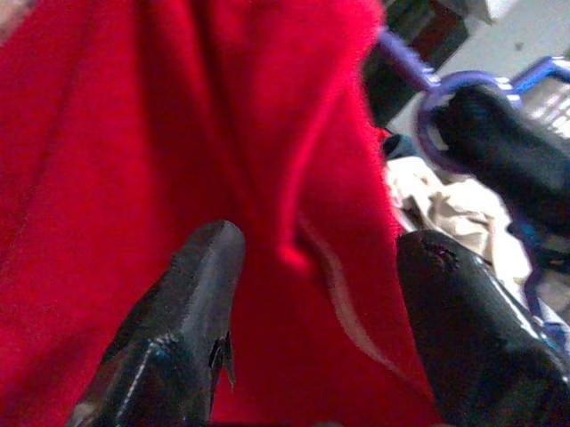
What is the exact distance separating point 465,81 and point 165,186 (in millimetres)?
131

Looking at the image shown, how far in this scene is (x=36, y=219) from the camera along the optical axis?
14.3 cm

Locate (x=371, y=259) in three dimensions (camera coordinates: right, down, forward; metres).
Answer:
(0.025, 0.014, 0.109)

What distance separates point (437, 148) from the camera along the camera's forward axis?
0.536ft

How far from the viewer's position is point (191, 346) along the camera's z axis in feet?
0.204

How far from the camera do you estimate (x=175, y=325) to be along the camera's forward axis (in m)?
0.061

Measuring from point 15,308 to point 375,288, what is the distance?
14.1cm

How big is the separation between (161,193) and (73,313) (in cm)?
6.3

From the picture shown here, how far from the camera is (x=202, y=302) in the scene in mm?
68

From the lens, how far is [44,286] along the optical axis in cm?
14.7

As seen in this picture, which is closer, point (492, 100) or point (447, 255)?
point (447, 255)

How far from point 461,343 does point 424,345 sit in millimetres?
15

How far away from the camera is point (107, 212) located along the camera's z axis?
0.143m

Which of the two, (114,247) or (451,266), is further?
(114,247)

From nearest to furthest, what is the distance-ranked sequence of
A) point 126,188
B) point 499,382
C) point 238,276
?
point 499,382 < point 238,276 < point 126,188

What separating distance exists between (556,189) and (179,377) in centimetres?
15.2

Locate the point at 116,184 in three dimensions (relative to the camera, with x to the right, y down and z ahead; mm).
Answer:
(-67, -11, 140)

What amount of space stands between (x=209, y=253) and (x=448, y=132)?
4.94 inches

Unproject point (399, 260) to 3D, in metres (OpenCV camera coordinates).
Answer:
(0.029, 0.012, 0.096)

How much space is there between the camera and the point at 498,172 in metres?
0.150

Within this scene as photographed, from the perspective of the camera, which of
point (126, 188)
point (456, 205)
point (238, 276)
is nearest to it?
point (238, 276)

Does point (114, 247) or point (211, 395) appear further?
point (114, 247)

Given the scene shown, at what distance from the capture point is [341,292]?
116 mm
